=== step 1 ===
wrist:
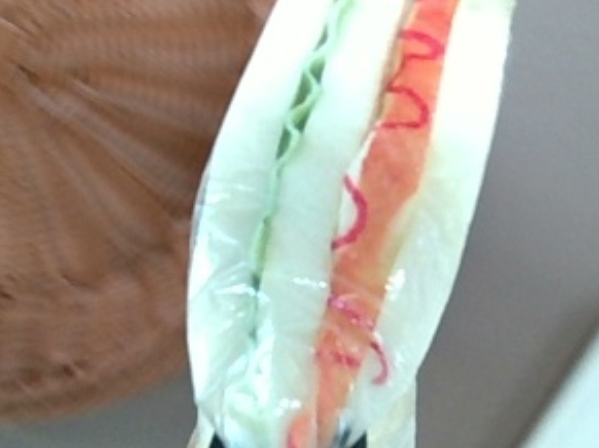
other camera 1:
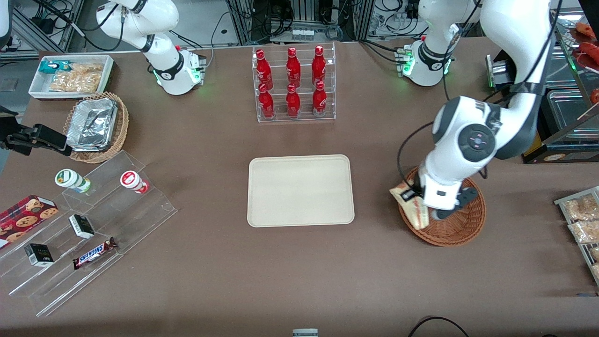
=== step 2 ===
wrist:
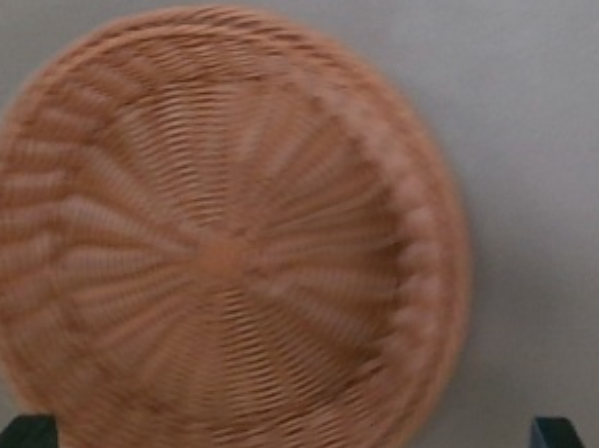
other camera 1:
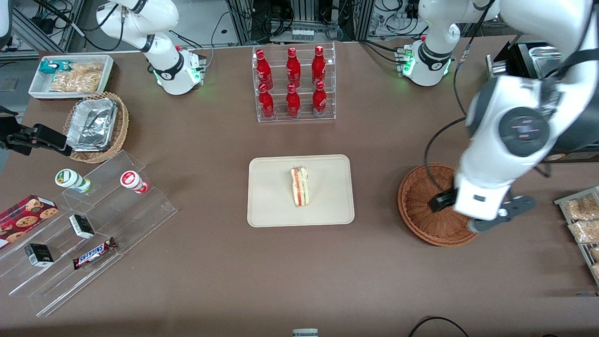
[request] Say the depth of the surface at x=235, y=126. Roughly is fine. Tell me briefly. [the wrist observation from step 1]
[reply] Approximately 0.14 m.
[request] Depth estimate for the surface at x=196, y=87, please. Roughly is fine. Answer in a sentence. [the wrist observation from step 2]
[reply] I'd estimate 0.48 m.
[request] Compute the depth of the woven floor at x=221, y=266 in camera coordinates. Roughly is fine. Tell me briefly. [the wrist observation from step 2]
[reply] Somewhere near 0.50 m.
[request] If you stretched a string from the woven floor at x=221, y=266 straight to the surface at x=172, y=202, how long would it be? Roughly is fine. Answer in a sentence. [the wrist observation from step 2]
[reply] I get 0.05 m.
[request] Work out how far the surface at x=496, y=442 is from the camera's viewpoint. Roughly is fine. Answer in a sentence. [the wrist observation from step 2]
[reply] It's about 0.49 m away.
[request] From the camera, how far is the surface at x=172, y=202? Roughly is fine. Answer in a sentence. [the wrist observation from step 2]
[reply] I'd estimate 0.50 m.
